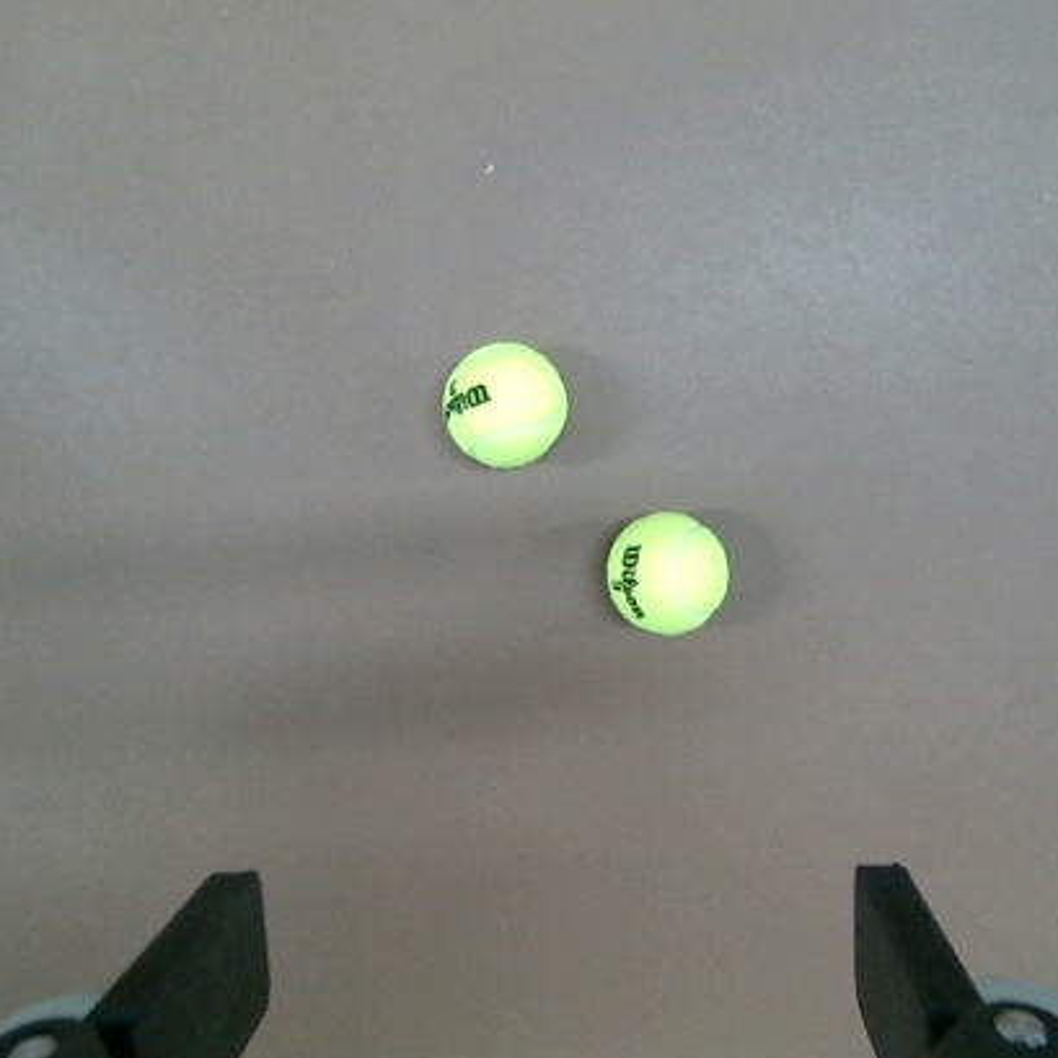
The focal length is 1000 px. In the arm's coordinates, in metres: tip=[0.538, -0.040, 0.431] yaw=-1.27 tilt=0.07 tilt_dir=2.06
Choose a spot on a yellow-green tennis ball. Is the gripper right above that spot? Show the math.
Yellow-green tennis ball: pixel (668, 570)
Where the gripper would land: (646, 540)
Gap right in the picture ≈ 0.012 m
Gap up in the picture ≈ -0.014 m
Picture right, in the arm's axes = (cos(yaw), sin(yaw)) = (cos(-1.27), sin(-1.27)) = (0.296, -0.955)
Picture up, in the arm's axes = (-sin(yaw), cos(yaw)) = (0.955, 0.296)
Move = gap right × picture right + gap up × picture up = 0.012 × (0.296, -0.955) + (-0.014) × (0.955, 0.296) = (-0.010, -0.016) m
Target = tip + move = (0.538, -0.040) + (-0.010, -0.016) = (0.528, -0.056) m
Length of the move = √((-0.010)² + (-0.016)²) = 0.019 m
Lined up (within 0.02 m)? 0.019 < 0.02, so yes
